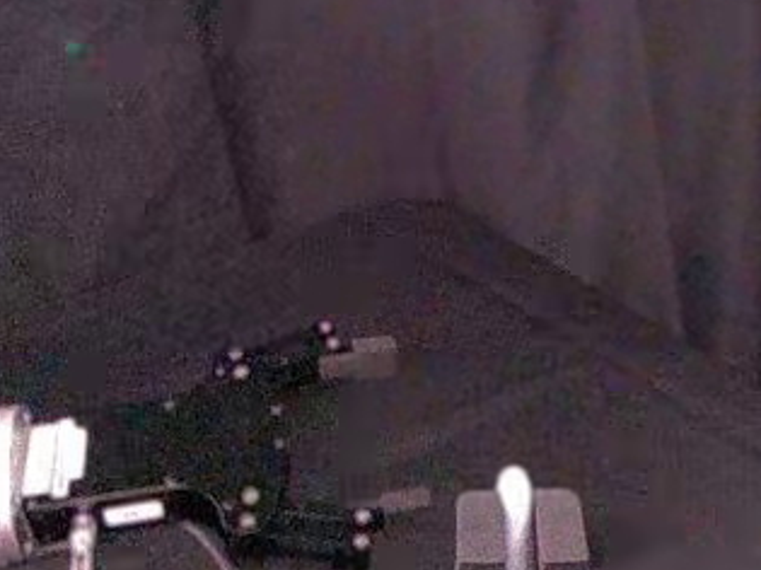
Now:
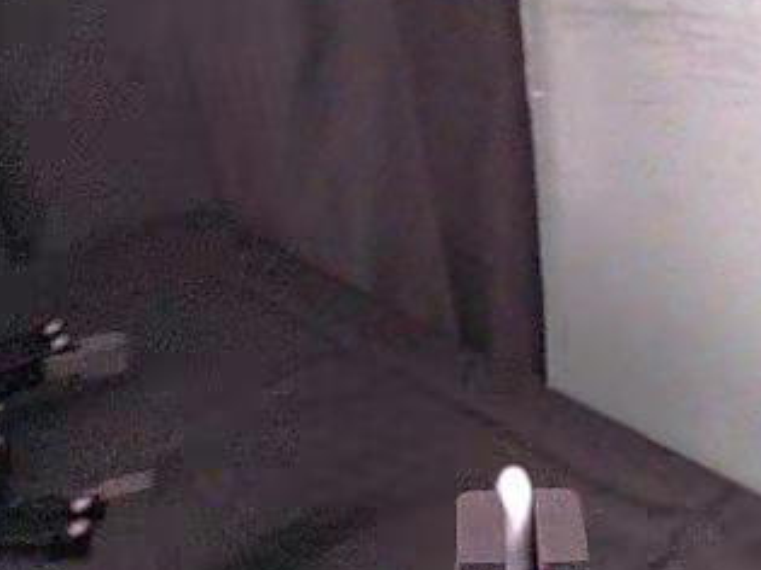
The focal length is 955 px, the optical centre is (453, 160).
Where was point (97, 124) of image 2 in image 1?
[336, 109]
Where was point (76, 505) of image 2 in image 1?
[359, 517]
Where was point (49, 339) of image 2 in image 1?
[324, 338]
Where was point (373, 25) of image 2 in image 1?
[611, 15]
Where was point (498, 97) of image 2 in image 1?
[742, 93]
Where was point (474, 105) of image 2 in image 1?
[715, 100]
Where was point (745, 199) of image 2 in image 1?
out of view
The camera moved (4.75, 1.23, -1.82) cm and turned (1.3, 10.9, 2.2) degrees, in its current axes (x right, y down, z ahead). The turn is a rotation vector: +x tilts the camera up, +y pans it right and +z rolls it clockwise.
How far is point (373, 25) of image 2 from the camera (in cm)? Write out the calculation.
Match in image 1: (611, 15)
Lens distortion: small
With the camera's turn undone = (611, 15) rotated by (-1.3, -10.9, -2.2) degrees = (423, 36)
Disparity in x = 423 − 373 = 50 px
Pixels from centre = 423 − 453 = -30 px
Depth = (focal length × move right − pixels from centre × move ahead) ÷ disparity = (955 × 4.75 − (-30) × (-1.82)) ÷ 50 = (4536.25 − 54.6) ÷ 50 = 4481.65 ÷ 50 = 89.6 cm
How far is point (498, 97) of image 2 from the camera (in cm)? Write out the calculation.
Match in image 1: (742, 93)
Lens distortion: small
With the camera's turn undone = (742, 93) rotated by (-1.3, -10.9, -2.2) degrees = (550, 110)
Disparity in x = 550 − 498 = 52 px
Pixels from centre = 550 − 453 = 97 px
Depth = (focal length × move right − pixels from centre × move ahead) ÷ disparity = (955 × 4.75 − 97 × (-1.82)) ÷ 52 = (4536.25 − (-176.54)) ÷ 52 = 4712.79 ÷ 52 = 90.6 cm
